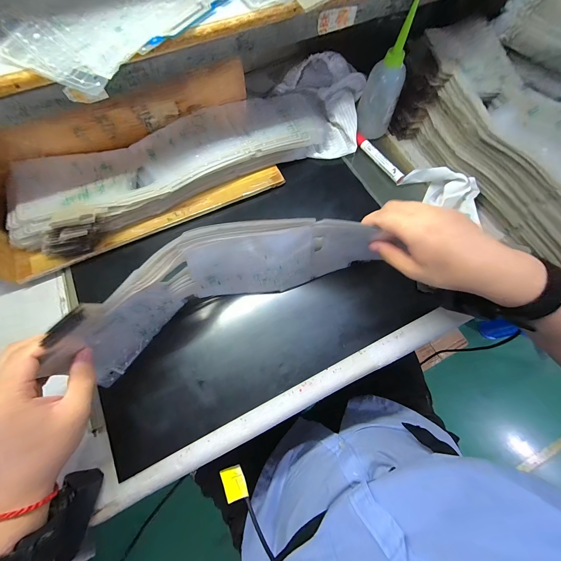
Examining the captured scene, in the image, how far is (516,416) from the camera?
1015 millimetres

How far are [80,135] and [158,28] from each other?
21.9 centimetres

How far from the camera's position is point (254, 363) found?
319mm

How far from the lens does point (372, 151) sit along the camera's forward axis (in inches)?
17.06

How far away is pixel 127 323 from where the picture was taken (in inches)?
11.11

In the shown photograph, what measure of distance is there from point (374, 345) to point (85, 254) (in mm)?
431

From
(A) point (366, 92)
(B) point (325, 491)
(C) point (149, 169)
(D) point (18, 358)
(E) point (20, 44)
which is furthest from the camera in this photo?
(A) point (366, 92)

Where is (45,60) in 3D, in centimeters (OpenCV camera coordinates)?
(-21.4, -20.0, 22.3)

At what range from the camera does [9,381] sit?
196mm

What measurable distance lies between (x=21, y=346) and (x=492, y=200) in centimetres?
60.9

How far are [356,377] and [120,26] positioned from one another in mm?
454

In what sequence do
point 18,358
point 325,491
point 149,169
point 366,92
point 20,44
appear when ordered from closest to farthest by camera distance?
point 18,358, point 20,44, point 325,491, point 149,169, point 366,92

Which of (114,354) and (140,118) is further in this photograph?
(140,118)

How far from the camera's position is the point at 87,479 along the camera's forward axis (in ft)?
0.87

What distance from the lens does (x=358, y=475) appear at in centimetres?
32.1

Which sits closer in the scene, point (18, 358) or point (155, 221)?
point (18, 358)

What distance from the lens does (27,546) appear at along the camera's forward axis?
19.7 centimetres

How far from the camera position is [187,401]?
305mm

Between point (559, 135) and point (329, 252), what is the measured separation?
1.124ft

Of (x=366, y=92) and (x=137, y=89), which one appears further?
(x=366, y=92)

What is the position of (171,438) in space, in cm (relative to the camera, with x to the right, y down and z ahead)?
(-12.9, 18.7, 28.9)

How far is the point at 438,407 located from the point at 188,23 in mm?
1593

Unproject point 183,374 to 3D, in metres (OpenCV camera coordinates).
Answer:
(-0.126, 0.123, 0.318)
